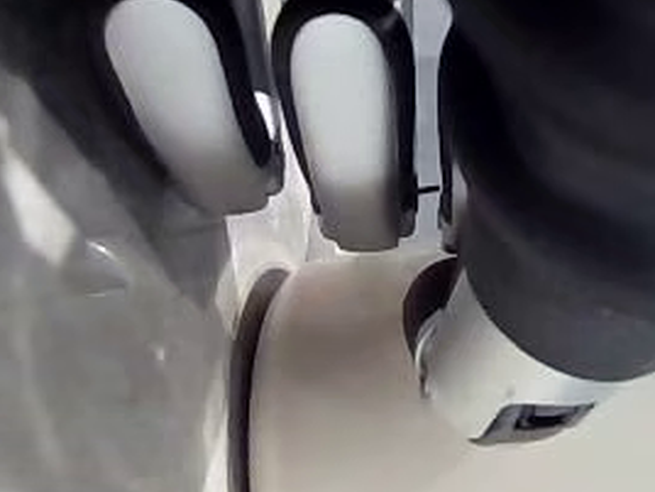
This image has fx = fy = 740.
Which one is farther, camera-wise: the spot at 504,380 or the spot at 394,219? The spot at 394,219.
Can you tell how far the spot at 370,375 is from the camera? Approx. 127 millimetres.
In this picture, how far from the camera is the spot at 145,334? Approx. 111 millimetres.
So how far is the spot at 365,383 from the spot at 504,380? Approx. 40 millimetres.
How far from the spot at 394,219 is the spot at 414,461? Approx. 39 millimetres.
